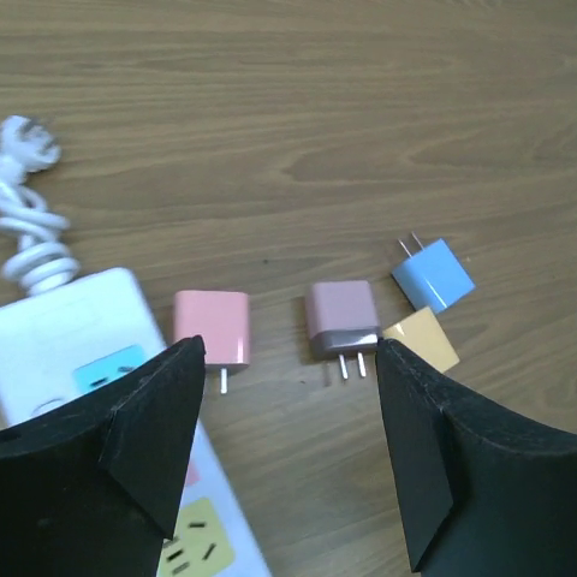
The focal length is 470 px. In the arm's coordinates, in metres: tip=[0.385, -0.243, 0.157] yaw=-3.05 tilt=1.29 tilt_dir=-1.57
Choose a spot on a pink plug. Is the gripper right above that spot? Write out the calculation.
Pink plug: pixel (215, 315)
Where the gripper would land: (226, 410)
Offset right in the picture ≈ -0.013 m
Offset up in the picture ≈ 0.047 m
Picture right, in the arm's axes = (cos(yaw), sin(yaw)) = (cos(-3.05), sin(-3.05)) = (-0.996, -0.091)
Picture up, in the arm's axes = (-sin(yaw), cos(yaw)) = (0.091, -0.996)
Move = offset right × picture right + offset up × picture up = -0.013 × (-0.996, -0.091) + 0.047 × (0.091, -0.996) = (0.017, -0.046) m
Target = tip + move = (0.385, -0.243) + (0.017, -0.046) = (0.402, -0.289) m
Length of the move = √(0.017² + (-0.046)²) = 0.049 m
Lined up (within 0.02 m)? 0.049 ≥ 0.02, so no
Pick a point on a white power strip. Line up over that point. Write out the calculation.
White power strip: pixel (55, 345)
Where the gripper would land: (226, 410)
Offset right in the picture ≈ -0.089 m
Offset up in the picture ≈ 0.023 m
Picture right, in the arm's axes = (cos(yaw), sin(yaw)) = (cos(-3.05), sin(-3.05)) = (-0.996, -0.091)
Picture up, in the arm's axes = (-sin(yaw), cos(yaw)) = (0.091, -0.996)
Move = offset right × picture right + offset up × picture up = -0.089 × (-0.996, -0.091) + 0.023 × (0.091, -0.996) = (0.091, -0.015) m
Target = tip + move = (0.385, -0.243) + (0.091, -0.015) = (0.476, -0.258) m
Length of the move = √(0.091² + (-0.015)²) = 0.092 m
Lined up already (within 0.02 m)? 0.092 ≥ 0.02, so no
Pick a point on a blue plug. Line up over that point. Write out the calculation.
Blue plug: pixel (432, 277)
Where the gripper would land: (226, 410)
Offset right in the picture ≈ 0.130 m
Offset up in the picture ≈ 0.089 m
Picture right, in the arm's axes = (cos(yaw), sin(yaw)) = (cos(-3.05), sin(-3.05)) = (-0.996, -0.091)
Picture up, in the arm's axes = (-sin(yaw), cos(yaw)) = (0.091, -0.996)
Move = offset right × picture right + offset up × picture up = 0.130 × (-0.996, -0.091) + 0.089 × (0.091, -0.996) = (-0.121, -0.100) m
Target = tip + move = (0.385, -0.243) + (-0.121, -0.100) = (0.264, -0.343) m
Length of the move = √((-0.121)² + (-0.100)²) = 0.157 m
Lined up already (within 0.02 m)? 0.157 ≥ 0.02, so no
